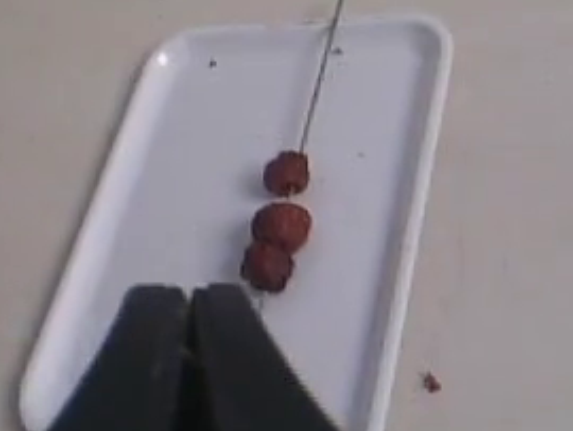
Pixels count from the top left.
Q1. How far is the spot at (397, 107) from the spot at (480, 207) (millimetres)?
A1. 88 mm

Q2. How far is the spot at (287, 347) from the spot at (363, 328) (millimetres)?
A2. 38 mm

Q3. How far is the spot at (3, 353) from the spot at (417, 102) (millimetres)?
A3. 265 mm

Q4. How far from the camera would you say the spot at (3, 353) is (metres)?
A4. 0.581 m

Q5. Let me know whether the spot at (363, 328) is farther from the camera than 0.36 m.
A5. Yes

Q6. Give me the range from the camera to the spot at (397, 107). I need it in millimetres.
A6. 578 mm

